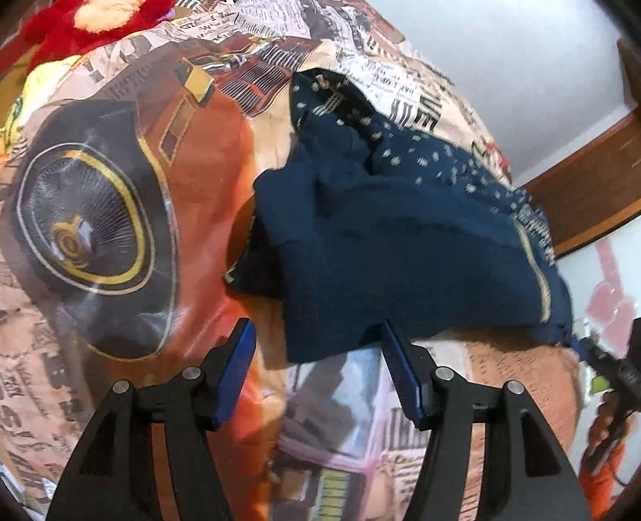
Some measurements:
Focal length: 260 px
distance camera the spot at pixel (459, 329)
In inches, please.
~6.4 in
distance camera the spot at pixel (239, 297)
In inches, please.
~6.6 in
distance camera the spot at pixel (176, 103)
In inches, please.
~5.1 in
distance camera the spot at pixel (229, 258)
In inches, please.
~6.7 in
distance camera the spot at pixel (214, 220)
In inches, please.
~6.5 in
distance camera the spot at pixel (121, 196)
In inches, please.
~4.2 in
